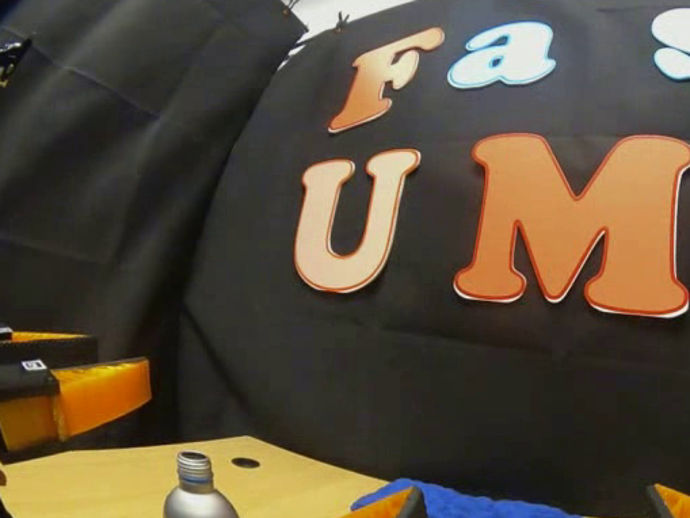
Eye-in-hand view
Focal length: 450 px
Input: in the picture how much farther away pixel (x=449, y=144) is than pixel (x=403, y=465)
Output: Roughly 5 inches farther from the camera.
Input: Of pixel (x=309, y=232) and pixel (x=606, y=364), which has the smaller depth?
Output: The closer one is pixel (x=606, y=364).
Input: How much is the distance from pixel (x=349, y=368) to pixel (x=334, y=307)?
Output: About 6 inches.
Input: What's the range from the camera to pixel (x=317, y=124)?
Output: Roughly 46 inches from the viewpoint.
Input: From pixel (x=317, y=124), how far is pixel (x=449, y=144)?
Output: It comes to 19 inches.
